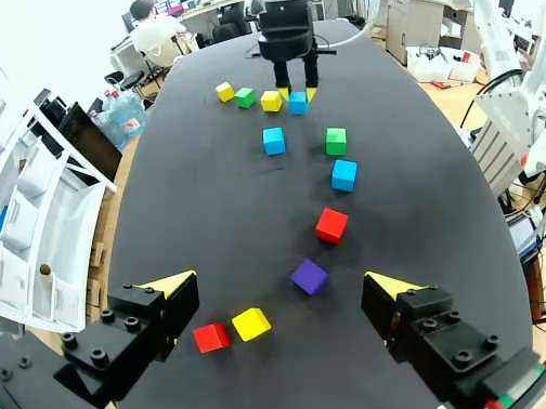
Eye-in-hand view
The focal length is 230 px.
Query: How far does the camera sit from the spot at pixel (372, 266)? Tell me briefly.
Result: From where the picture was taken, the spot at pixel (372, 266) is about 25.5 centimeters away.
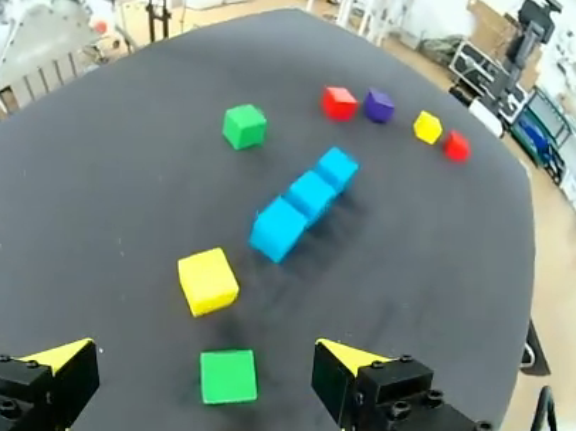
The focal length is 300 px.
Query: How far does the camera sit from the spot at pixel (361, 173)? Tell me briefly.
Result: From where the picture was taken, the spot at pixel (361, 173) is about 31.7 centimeters away.
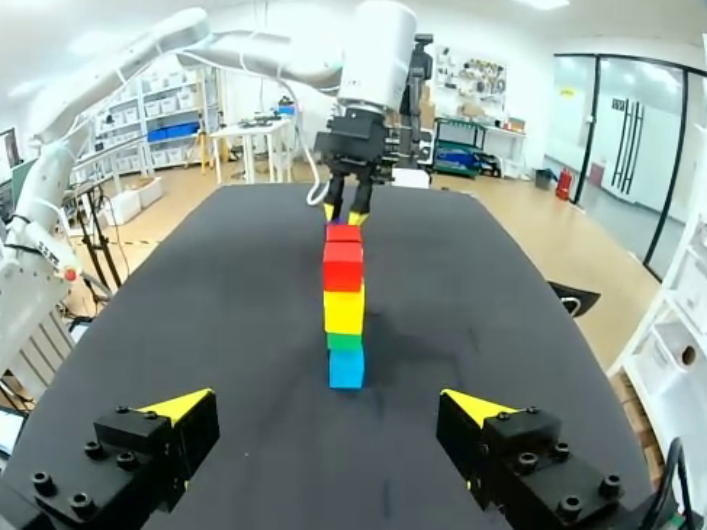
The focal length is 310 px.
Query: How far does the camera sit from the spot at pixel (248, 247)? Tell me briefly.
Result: From where the picture was taken, the spot at pixel (248, 247) is about 48.5 centimeters away.
